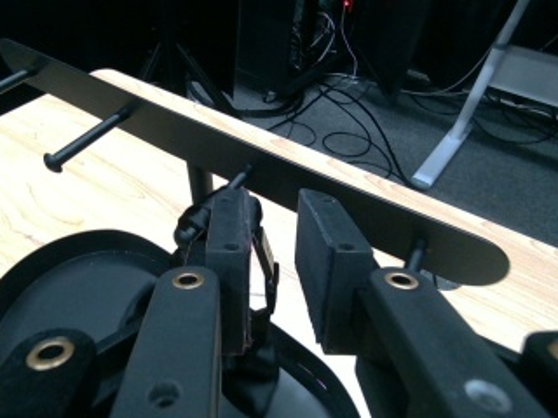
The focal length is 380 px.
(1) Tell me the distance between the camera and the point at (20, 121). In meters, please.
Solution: About 0.468 metres
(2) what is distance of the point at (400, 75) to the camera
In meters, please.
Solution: About 1.428 metres
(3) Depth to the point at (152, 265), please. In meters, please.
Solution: About 0.323 metres
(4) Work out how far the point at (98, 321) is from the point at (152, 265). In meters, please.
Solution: About 0.063 metres
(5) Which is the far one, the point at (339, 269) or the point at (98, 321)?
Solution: The point at (98, 321)
